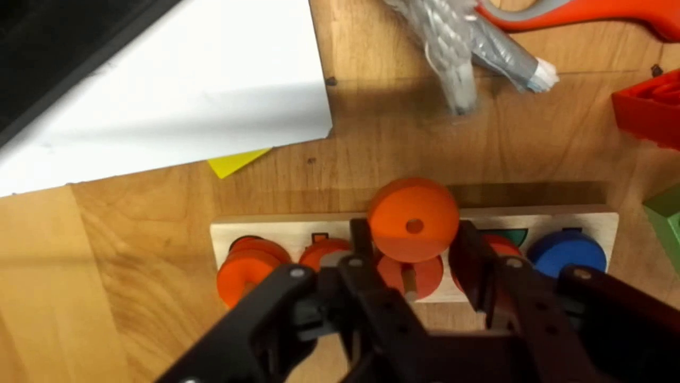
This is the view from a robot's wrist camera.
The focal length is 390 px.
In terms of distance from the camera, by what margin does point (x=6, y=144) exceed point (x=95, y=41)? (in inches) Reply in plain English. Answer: Something like 1 in.
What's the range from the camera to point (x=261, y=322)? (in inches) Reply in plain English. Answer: Approximately 4 in.
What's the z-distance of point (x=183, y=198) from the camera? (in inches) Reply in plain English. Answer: Close to 9 in.
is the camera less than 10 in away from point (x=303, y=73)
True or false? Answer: true
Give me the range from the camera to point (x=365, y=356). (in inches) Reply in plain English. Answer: Roughly 4 in.
